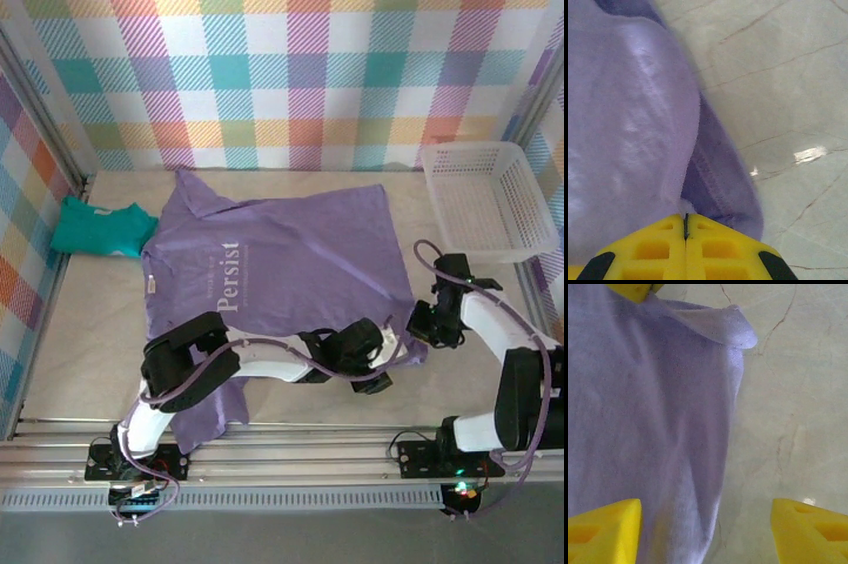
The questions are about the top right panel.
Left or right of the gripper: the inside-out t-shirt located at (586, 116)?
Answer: Left
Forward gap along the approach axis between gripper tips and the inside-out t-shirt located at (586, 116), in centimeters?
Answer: 4.4 cm
